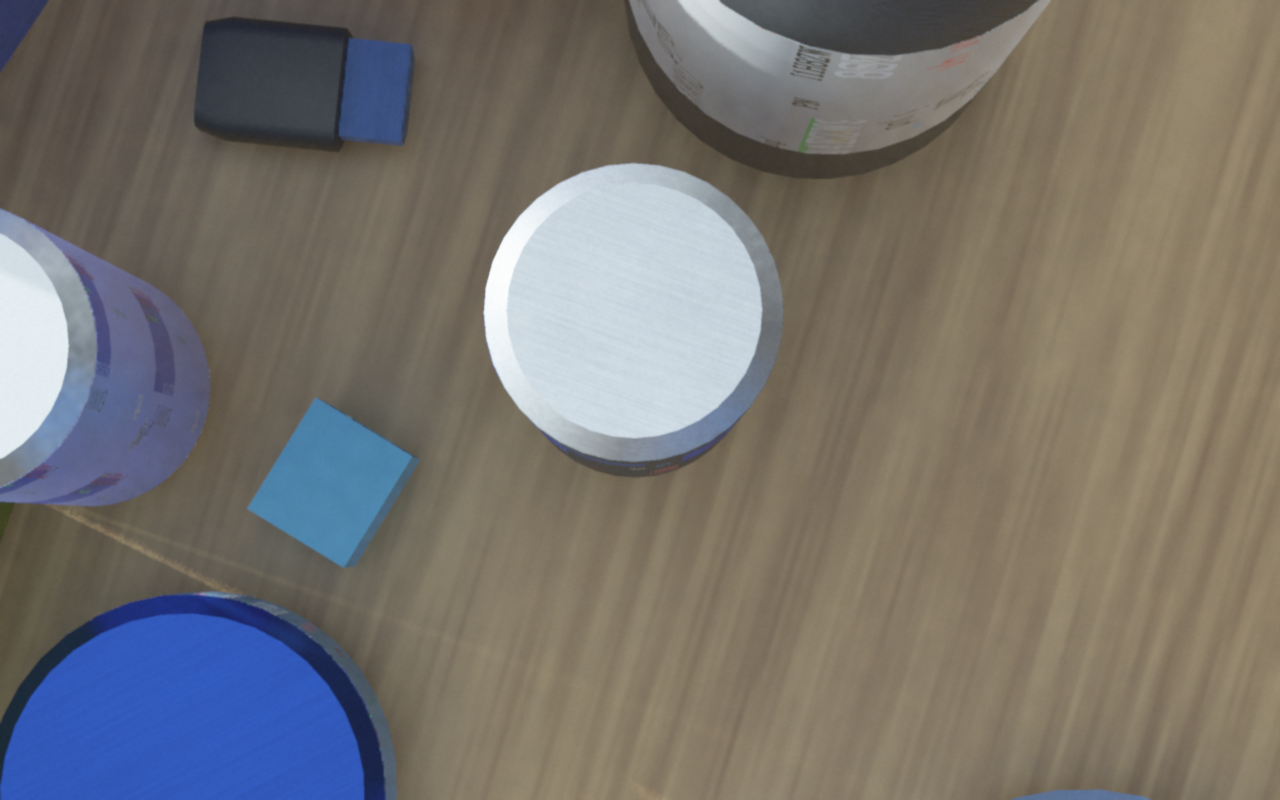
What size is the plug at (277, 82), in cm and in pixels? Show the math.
Physical size ~ 4.7 cm
Edge pixels: (198, 75), (410, 96)
Size in the image = sqrt((410 - 198)**2 + (96 - 75)**2) = 213 px
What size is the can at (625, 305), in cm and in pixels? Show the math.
Physical size ~ 5.3 cm
Edge pixels: (528, 208), (739, 419)
Size in the image = sqrt((739 - 528)**2 + (419 - 208)**2) = 298 px
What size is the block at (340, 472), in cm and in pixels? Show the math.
Physical size ~ 2.9 cm
Edge pixels: (299, 540), (368, 428)
Size in the image = sqrt((368 - 299)**2 + (540 - 428)**2) = 132 px
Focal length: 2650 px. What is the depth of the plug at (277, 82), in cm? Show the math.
Distance = focal length * physical size / size in the image = 2650 * 4.7 / 213 = 58.5 cm
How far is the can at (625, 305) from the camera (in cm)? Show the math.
Distance = focal length * physical size / size in the image = 2650 * 5.3 / 298 = 47.1 cm
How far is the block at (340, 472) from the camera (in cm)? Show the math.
Distance = focal length * physical size / size in the image = 2650 * 2.9 / 132 = 58.2 cm
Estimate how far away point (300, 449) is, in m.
0.58
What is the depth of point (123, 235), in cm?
60.0
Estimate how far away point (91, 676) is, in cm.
56.0
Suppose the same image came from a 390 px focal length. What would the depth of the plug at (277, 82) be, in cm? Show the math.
Distance = focal length * physical size / size in the image = 390 * 4.7 / 213 = 8.6 cm
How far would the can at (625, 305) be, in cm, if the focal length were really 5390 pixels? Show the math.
Distance = focal length * physical size / size in the image = 5390 * 5.3 / 298 = 95.9 cm
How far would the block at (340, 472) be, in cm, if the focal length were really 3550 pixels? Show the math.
Distance = focal length * physical size / size in the image = 3550 * 2.9 / 132 = 78.0 cm
